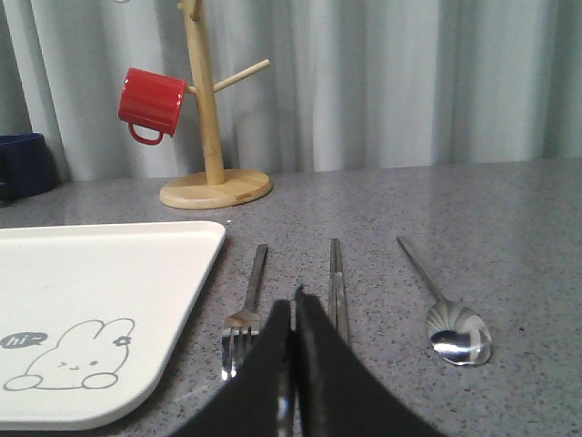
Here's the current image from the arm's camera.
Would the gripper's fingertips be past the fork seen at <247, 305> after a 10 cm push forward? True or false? false
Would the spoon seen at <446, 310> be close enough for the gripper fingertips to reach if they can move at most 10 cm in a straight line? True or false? false
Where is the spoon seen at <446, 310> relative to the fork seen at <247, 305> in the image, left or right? right
